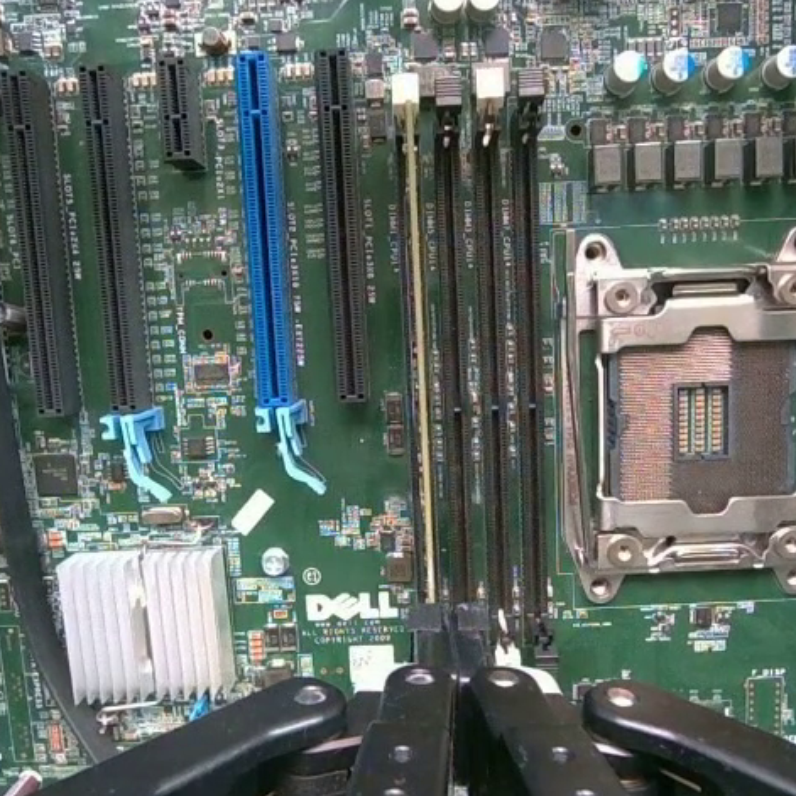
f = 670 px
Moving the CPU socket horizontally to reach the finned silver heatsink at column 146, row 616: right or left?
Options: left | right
left
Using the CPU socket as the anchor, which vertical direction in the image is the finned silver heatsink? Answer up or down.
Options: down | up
down
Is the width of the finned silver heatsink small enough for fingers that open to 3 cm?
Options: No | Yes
No
